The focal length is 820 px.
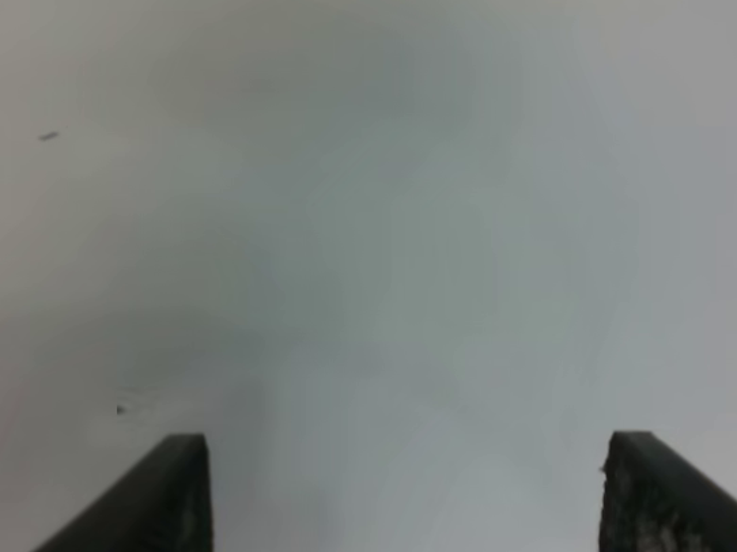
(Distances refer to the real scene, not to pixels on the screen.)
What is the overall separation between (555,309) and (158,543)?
0.874 ft

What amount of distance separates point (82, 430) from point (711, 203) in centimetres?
27.8

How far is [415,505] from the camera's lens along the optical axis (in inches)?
12.54

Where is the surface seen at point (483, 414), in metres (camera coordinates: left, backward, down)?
(-0.046, -0.328, 0.055)

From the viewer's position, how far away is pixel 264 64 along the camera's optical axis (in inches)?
14.70

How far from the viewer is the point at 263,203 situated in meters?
0.354

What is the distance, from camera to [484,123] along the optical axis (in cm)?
36.5

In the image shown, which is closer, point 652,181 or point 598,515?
point 598,515

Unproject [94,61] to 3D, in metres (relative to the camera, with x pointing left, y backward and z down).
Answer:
(0.123, -0.373, -0.096)

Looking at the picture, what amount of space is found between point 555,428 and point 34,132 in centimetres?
25.5

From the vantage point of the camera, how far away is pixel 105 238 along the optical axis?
349mm

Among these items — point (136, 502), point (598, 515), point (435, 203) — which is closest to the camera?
point (136, 502)

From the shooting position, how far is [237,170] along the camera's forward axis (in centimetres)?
35.8

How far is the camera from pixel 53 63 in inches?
14.69

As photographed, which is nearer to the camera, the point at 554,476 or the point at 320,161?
the point at 554,476

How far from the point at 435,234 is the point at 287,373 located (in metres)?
0.086

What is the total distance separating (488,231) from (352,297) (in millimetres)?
65

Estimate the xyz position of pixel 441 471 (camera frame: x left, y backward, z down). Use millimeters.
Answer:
(-29, -322, 77)

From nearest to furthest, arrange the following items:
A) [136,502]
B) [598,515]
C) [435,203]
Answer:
1. [136,502]
2. [598,515]
3. [435,203]

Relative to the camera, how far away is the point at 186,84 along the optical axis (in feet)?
1.215

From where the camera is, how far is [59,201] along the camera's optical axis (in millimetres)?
354

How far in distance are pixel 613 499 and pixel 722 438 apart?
24.0cm

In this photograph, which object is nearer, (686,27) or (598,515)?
(598,515)
